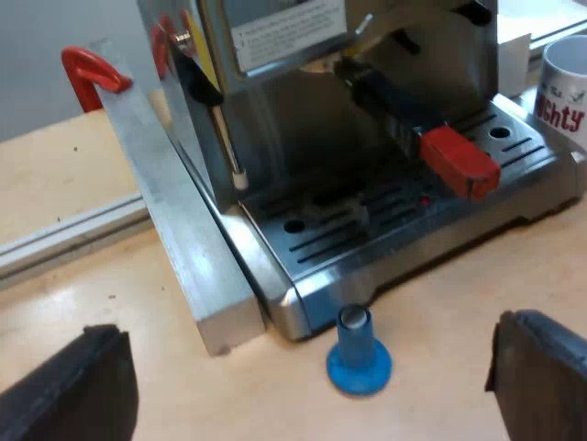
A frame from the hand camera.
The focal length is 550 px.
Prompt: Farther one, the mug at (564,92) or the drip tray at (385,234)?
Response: Looks like the mug.

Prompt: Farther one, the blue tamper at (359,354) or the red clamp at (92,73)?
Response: Looks like the red clamp.

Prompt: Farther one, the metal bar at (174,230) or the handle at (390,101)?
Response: Looks like the metal bar.

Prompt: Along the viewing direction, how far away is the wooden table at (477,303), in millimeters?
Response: Approximately 468 mm.

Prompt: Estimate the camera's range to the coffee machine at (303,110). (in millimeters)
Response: 490 mm from the camera.

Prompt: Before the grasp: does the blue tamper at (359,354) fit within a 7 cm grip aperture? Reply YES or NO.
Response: YES

